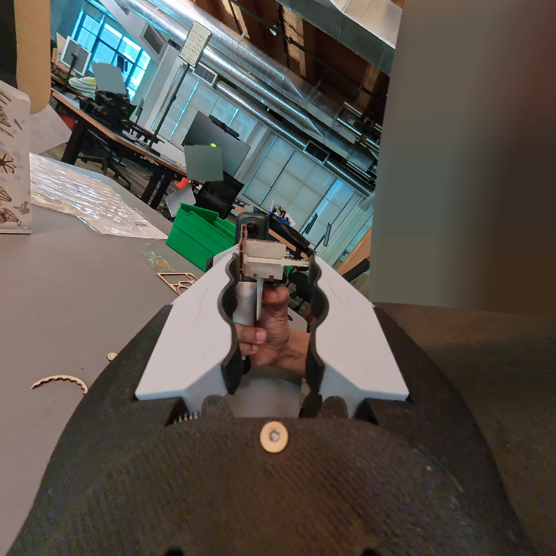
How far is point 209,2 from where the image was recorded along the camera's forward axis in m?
4.171

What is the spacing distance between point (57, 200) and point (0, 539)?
0.478m

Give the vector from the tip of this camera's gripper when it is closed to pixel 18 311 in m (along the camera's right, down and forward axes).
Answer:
(-0.236, 0.045, 0.059)

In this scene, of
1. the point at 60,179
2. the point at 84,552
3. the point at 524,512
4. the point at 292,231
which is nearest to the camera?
the point at 84,552

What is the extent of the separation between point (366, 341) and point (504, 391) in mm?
161

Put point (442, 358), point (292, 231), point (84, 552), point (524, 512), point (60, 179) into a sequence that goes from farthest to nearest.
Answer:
point (292, 231), point (60, 179), point (442, 358), point (524, 512), point (84, 552)

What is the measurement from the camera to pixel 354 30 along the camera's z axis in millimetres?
2058

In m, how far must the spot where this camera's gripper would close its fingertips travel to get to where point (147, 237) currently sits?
0.462

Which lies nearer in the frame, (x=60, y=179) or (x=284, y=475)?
(x=284, y=475)

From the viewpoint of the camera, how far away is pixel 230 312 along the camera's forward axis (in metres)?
0.108

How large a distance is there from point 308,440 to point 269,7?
5.276m

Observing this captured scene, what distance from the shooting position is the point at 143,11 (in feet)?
15.148

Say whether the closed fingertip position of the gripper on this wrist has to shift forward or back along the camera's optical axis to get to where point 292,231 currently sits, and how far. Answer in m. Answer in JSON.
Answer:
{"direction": "forward", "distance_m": 1.635}

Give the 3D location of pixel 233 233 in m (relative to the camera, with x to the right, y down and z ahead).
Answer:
(-0.135, -0.135, 0.709)

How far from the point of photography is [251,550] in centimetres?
3.7

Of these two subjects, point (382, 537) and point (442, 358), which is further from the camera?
point (442, 358)

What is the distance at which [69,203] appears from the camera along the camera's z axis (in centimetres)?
43.3

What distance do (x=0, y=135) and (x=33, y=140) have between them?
2535 millimetres

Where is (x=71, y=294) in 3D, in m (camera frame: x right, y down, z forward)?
(-0.233, 0.018, 0.263)

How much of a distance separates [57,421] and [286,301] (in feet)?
0.675

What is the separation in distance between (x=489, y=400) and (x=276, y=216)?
1.664m

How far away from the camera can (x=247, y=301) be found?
0.802ft

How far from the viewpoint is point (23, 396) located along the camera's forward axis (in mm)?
164

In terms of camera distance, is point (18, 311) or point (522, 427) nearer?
point (522, 427)

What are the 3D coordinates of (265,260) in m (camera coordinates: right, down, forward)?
(-0.008, -0.011, 0.150)

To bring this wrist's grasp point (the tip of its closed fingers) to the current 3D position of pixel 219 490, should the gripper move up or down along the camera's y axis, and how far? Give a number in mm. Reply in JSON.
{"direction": "down", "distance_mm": 53}

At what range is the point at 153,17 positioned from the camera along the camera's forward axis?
458.2 centimetres
